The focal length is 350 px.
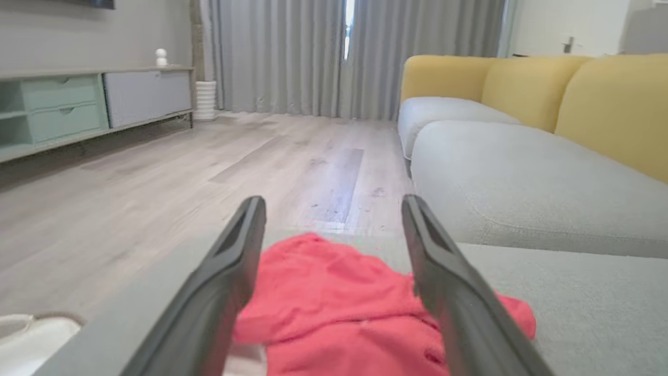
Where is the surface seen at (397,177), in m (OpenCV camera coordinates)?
(0.340, -0.055, 1.869)

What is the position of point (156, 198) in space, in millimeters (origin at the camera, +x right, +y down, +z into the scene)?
(-761, 44, 1477)

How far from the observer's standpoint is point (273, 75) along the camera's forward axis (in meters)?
3.65

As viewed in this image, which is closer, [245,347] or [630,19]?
[245,347]

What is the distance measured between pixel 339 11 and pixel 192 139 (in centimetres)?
197.3

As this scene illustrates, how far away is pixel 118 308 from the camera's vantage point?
32.7cm

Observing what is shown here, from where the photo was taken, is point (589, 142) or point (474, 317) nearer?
point (474, 317)

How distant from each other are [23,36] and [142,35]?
0.97 metres

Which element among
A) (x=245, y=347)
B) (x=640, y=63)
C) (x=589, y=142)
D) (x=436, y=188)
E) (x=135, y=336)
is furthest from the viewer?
(x=589, y=142)

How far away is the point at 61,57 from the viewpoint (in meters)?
1.96

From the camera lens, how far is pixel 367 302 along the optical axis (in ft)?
0.85

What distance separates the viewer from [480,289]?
73 mm

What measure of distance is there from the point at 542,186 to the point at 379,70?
302.3 cm

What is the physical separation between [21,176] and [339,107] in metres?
2.70

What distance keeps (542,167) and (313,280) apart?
78.0 centimetres

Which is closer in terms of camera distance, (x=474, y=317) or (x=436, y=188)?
(x=474, y=317)

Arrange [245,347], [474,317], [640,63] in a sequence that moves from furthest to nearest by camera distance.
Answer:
[640,63]
[245,347]
[474,317]

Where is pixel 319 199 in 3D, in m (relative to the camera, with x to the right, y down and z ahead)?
(-0.063, 0.049, 1.556)

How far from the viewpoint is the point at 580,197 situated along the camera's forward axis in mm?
681

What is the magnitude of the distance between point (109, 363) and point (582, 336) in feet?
1.26

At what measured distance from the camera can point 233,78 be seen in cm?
370.2

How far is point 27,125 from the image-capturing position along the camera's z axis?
1.50m

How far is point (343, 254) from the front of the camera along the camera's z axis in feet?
1.02
